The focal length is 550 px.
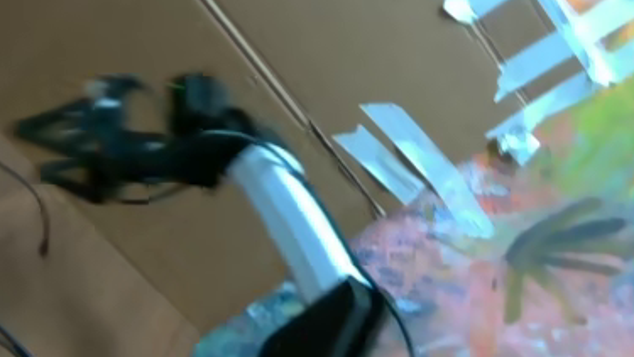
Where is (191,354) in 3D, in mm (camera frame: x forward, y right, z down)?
(1019, -237, 334)

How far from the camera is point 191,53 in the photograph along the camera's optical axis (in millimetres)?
916

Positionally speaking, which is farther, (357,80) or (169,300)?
(169,300)

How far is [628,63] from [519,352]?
56.3 centimetres

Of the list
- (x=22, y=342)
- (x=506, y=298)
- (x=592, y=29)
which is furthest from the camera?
(x=506, y=298)

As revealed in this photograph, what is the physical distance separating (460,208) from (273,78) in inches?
15.66

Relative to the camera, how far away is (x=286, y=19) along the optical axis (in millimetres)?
891

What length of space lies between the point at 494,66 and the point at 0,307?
0.818 metres

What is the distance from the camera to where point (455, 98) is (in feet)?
3.003

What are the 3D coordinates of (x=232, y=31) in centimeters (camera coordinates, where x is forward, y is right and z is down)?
(90.3, -13.6, -23.5)

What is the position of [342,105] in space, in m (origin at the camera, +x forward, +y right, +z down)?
(0.929, 0.042, -0.120)

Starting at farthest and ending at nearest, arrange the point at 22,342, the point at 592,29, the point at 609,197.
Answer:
the point at 609,197
the point at 592,29
the point at 22,342

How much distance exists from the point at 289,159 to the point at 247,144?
0.159 feet

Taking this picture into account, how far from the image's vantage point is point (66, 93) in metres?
0.950

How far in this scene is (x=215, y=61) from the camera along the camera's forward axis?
91.8 centimetres

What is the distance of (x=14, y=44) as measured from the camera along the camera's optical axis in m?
0.932

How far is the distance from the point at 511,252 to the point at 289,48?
536 mm

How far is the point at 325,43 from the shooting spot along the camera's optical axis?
898 millimetres

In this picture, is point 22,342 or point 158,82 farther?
point 158,82

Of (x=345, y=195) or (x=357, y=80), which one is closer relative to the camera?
(x=357, y=80)

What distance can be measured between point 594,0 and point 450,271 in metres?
0.503

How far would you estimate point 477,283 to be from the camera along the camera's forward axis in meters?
1.022

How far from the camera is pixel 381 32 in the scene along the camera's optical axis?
88.9 centimetres
